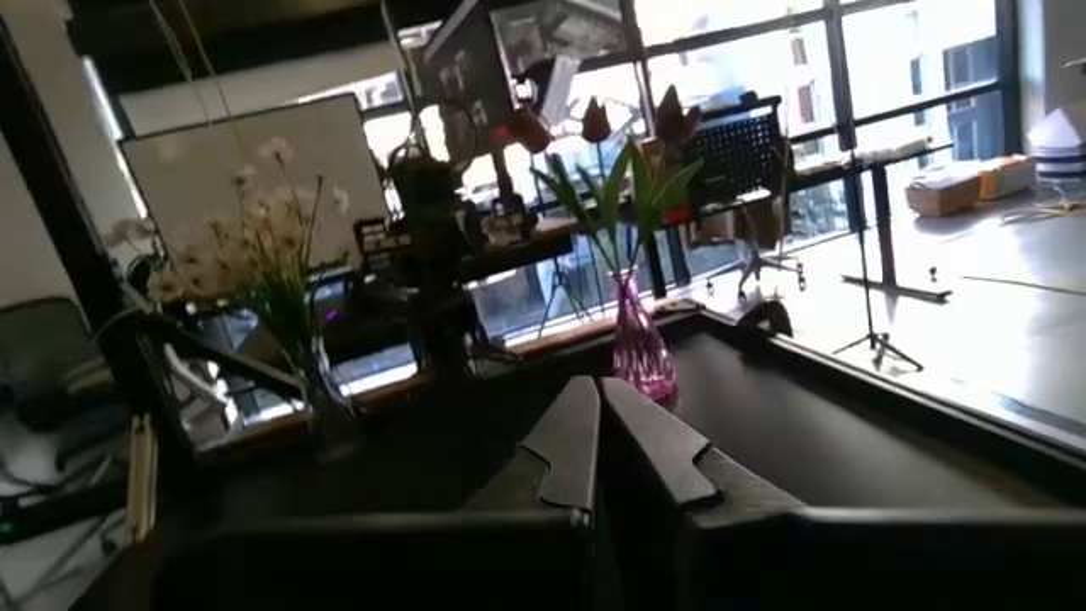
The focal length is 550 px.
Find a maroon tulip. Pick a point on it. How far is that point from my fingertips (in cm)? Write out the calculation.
Where the fingertips would meet: at (607, 400), depth ≈ 10.9 cm
Maroon tulip: at (676, 124), depth ≈ 50.6 cm
Ahead = object depth − fingertip depth = 50.6 − 10.9 = 39.7 cm
Right of the fingertips ≈ 10.2 cm
Down from the fingertips ≈ -18.5 cm
Total distance = √(ahead² + right² + down²) = √(39.7² + 10.2² + (-18.5)²) = 45.0 cm
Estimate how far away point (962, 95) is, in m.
4.503
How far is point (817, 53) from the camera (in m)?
4.234
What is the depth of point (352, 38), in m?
3.680
